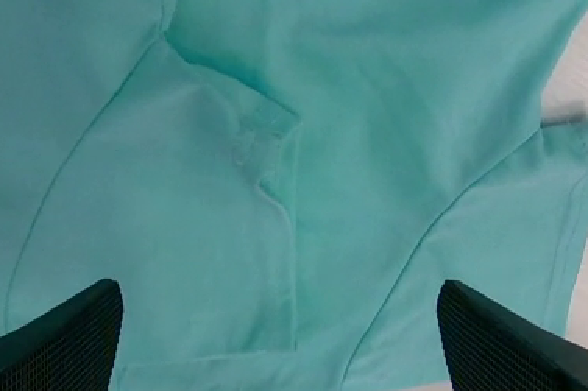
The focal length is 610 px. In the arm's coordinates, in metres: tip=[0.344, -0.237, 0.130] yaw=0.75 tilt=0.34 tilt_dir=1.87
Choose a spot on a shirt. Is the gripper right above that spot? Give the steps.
Shirt: at (259, 73)
Where the gripper would land: (235, 107)
Gap right in the image ≈ 0.009 m
Gap up in the image ≈ 0.013 m
Image right, in the arm's axes = (cos(yaw), sin(yaw)) = (cos(0.75), sin(0.75)) = (0.732, 0.682)
Image up, in the arm's axes = (-sin(yaw), cos(yaw)) = (-0.682, 0.732)
Move = gap right × image right + gap up × image up = 0.009 × (0.732, 0.682) + 0.013 × (-0.682, 0.732) = (-0.002, 0.016) m
New position = tip + move = (0.344, -0.237) + (-0.002, 0.016) = (0.342, -0.221) m
Distance to move = √((-0.002)² + 0.016²) = 0.016 m
Lined up (within 0.02 m)? 0.016 < 0.02, so yes
